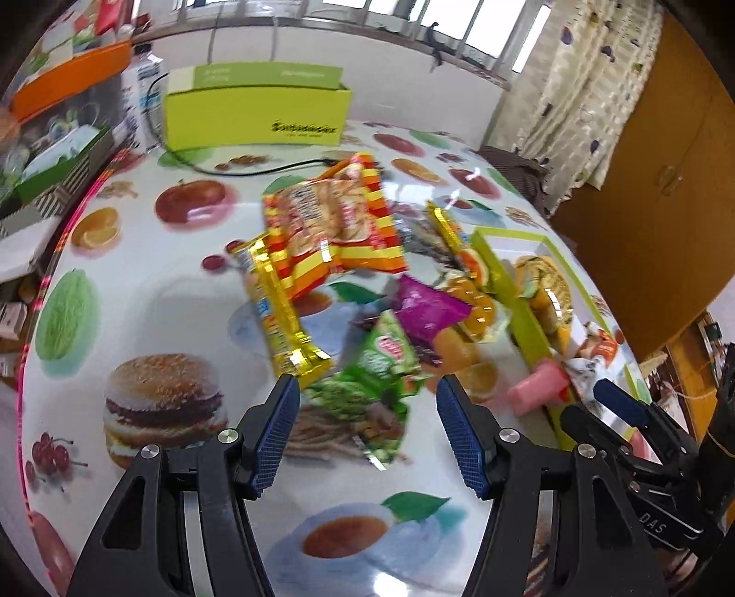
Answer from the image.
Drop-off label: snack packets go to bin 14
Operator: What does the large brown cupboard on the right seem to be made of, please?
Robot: Wood
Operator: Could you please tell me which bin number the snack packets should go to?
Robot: Bin 14
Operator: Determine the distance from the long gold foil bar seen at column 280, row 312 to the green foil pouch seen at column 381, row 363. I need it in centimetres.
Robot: My estimate is 6.8 cm.
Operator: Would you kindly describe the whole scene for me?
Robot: Black gripper jaws reach over a table with a glossy cover printed with food pictures, where colorful snack packets are scattered in the middle. A lime-green box stands at the back and an open green-edged box holding more items is on the right. Behind the table there are windows, a patterned curtain and a brown wooden cupboard.
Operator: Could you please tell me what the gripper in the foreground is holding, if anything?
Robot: Nothing; it's empty
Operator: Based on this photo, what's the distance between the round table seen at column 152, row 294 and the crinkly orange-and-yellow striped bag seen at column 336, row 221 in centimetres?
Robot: roughly 15.1 cm
